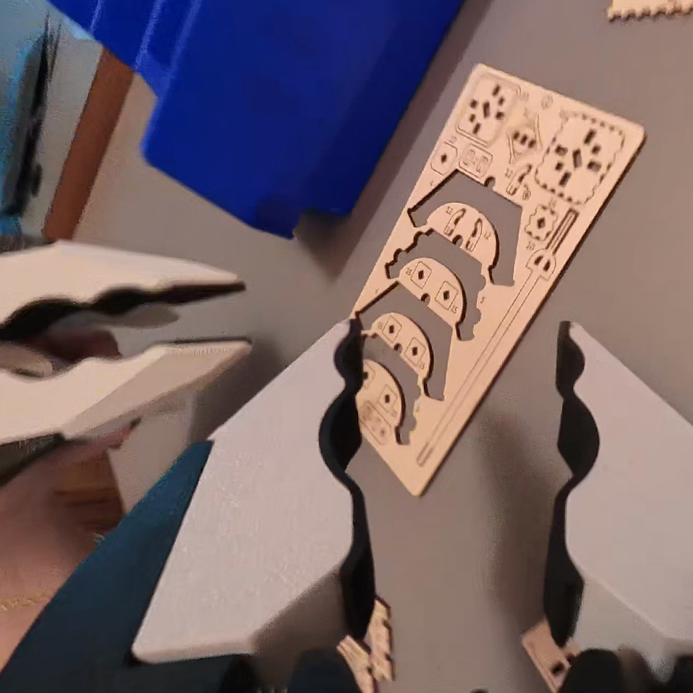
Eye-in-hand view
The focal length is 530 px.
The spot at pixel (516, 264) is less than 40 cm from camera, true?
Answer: yes
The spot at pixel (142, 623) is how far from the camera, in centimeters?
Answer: ~6.9 cm
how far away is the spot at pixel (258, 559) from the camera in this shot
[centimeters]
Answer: ~7.4 cm
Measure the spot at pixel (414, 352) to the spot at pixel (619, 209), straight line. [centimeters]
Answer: ~10.3 cm
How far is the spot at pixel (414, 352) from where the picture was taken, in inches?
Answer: ~9.3 in
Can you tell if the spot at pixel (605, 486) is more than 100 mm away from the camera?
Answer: no
